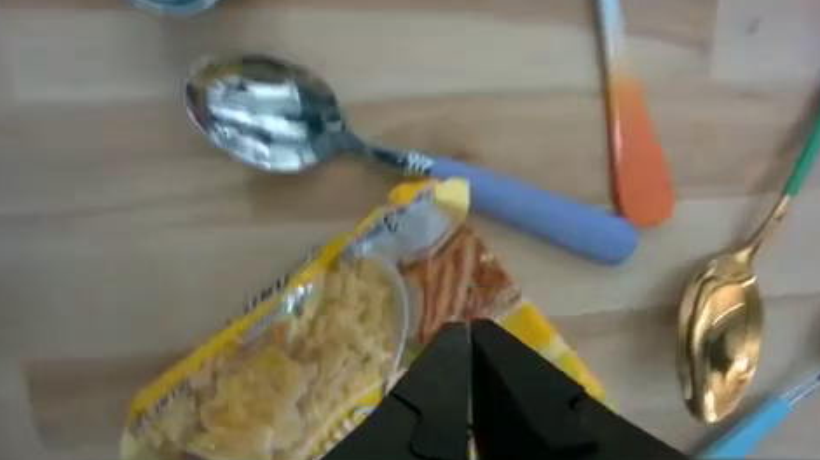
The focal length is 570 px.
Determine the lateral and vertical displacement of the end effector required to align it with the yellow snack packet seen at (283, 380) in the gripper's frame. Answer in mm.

left by 51; down by 43

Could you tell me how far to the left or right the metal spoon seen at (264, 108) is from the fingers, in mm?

left by 59

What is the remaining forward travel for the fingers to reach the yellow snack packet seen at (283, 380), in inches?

2.0

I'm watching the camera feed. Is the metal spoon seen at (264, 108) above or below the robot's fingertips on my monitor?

above

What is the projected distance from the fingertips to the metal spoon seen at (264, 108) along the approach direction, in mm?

88

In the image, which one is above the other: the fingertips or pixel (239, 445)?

the fingertips

